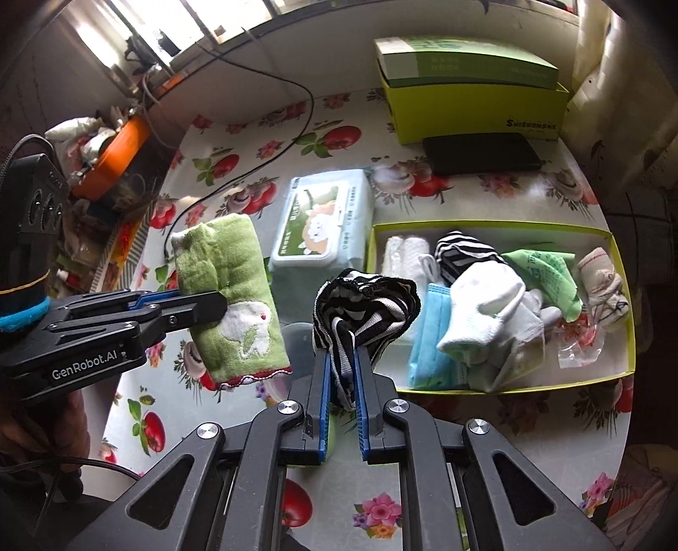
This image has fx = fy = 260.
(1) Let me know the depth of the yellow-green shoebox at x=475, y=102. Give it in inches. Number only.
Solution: 9.5
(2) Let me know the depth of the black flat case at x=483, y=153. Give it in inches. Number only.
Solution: 10.8
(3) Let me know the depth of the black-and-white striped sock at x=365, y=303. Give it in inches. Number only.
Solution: 4.8
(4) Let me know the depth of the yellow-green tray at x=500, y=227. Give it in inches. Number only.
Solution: 8.4
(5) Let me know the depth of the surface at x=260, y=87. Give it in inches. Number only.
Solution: 16.0
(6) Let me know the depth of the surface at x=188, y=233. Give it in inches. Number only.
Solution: 5.5
